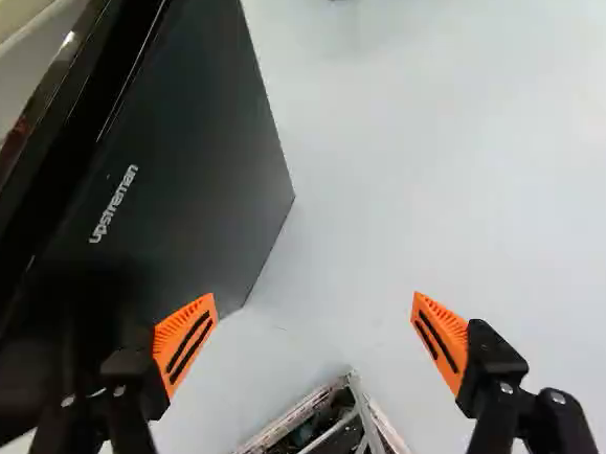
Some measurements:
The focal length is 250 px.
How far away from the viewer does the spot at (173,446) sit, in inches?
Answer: It's 32.7 inches away.
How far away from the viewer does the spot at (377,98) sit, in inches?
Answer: It's 40.6 inches away.
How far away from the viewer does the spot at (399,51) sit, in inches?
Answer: It's 41.9 inches away.
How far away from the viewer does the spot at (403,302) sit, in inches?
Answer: It's 35.0 inches away.
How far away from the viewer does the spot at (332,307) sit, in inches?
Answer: It's 35.2 inches away.
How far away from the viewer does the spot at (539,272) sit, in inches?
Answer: It's 34.9 inches away.
